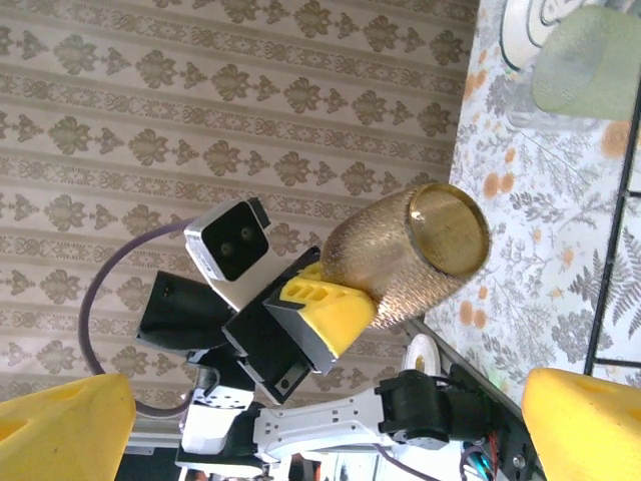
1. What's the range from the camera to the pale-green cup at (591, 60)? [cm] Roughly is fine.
28 centimetres
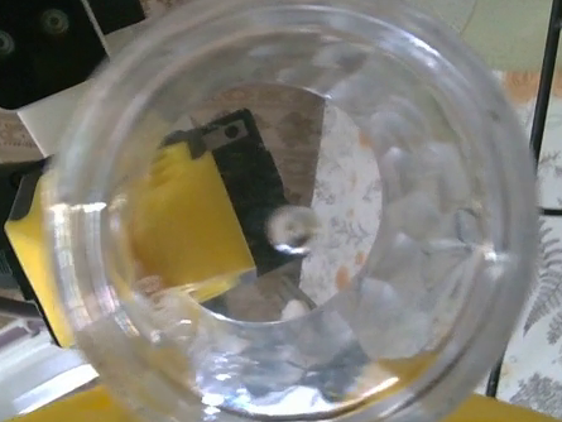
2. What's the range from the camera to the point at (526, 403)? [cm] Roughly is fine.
36 centimetres
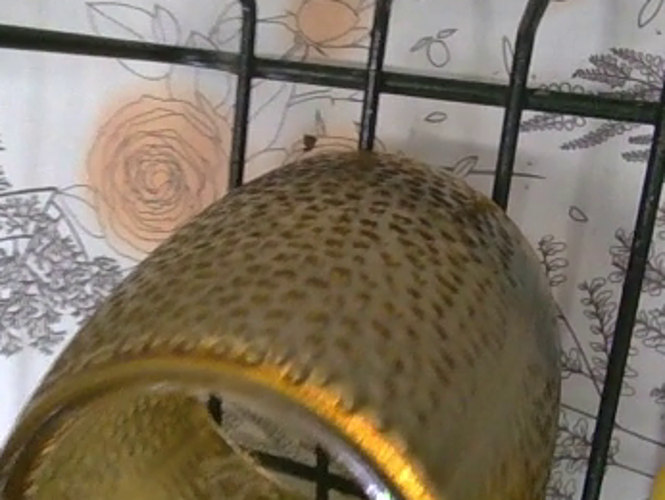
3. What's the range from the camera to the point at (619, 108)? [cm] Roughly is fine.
15 centimetres
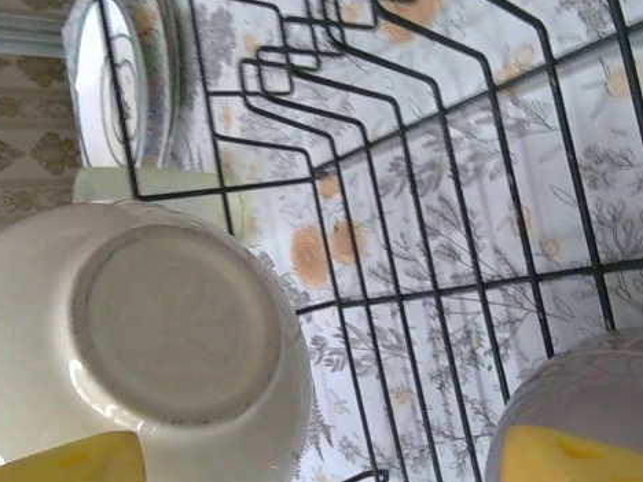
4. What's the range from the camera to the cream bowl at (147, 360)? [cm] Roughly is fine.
11 centimetres
